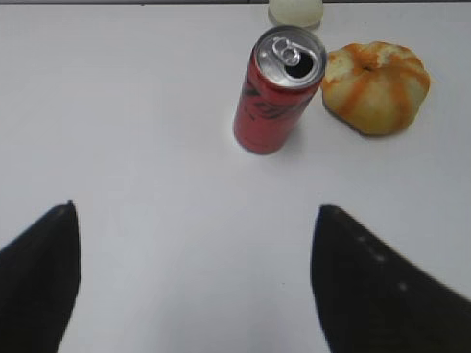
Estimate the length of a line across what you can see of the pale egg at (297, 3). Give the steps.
Actual size ≈ 5.5 cm
Edge pixels: (269, 3), (321, 3)
Size in pixels = 321 − 269 = 52 px
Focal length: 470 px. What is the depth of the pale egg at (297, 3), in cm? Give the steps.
Depth = focal length × actual size ÷ size in pixels = 470 × 5.5 ÷ 52 = 49.7 cm
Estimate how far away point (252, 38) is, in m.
0.518
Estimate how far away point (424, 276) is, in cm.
8.5
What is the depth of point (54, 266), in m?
0.100
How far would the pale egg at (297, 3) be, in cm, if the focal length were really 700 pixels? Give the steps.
Depth = focal length × actual size ÷ size in pixels = 700 × 5.5 ÷ 52 = 74.0 cm
